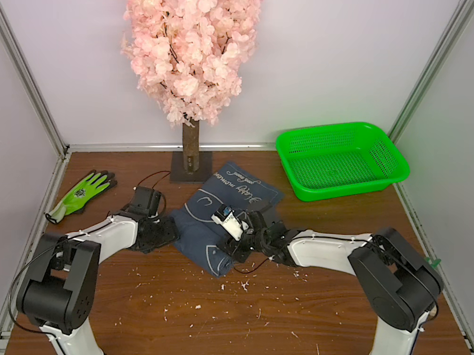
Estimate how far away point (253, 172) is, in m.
1.162
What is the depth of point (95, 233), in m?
0.585
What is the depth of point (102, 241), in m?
0.571
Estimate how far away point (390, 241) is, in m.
0.529
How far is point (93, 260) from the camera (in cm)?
51.2
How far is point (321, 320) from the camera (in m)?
0.847
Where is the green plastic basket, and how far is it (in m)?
(343, 160), 1.186 m
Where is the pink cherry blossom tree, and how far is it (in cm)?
(186, 25), 68.0 cm
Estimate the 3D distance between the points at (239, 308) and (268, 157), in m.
0.553
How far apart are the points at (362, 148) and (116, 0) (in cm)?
92.0
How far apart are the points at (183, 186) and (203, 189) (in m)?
0.070
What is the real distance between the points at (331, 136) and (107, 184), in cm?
77.8
